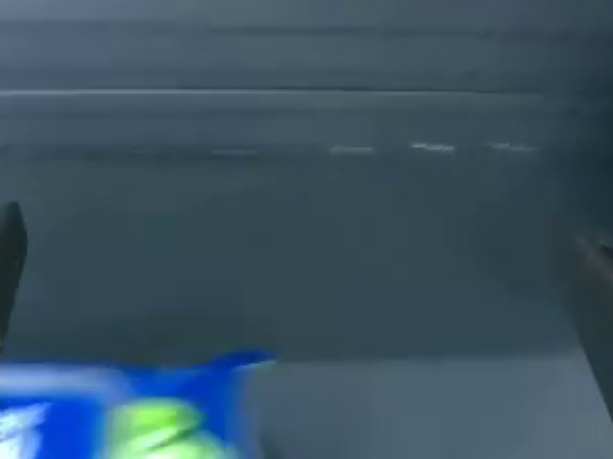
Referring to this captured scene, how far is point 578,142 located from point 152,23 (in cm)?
27.6

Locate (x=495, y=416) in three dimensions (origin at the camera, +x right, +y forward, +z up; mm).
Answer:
(82, 307, -82)

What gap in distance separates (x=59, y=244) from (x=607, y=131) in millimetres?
342

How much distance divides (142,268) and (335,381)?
0.372ft

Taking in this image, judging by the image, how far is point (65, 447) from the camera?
0.202 m

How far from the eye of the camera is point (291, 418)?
0.950 feet

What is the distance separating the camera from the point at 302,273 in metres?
0.358

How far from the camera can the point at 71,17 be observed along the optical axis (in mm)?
355

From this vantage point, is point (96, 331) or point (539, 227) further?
point (539, 227)

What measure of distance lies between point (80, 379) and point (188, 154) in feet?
0.715

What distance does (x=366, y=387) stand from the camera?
30.9cm

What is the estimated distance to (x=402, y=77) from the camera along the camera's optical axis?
41.0cm

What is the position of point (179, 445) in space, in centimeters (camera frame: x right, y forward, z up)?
(-4.1, 21.3, -6.9)

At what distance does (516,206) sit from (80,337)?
26.9 centimetres

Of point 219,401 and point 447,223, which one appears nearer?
point 219,401

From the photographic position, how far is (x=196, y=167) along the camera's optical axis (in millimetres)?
416

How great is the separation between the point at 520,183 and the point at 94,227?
26.3 centimetres

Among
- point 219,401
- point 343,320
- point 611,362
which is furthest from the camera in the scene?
point 343,320

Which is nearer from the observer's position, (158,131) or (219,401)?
(219,401)

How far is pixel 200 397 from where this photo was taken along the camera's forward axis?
23.3 cm

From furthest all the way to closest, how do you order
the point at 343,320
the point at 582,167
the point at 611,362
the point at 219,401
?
the point at 582,167 → the point at 343,320 → the point at 219,401 → the point at 611,362

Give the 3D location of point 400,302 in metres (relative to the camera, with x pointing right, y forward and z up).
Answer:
(0.046, 0.354, -0.037)

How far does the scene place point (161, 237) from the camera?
364mm
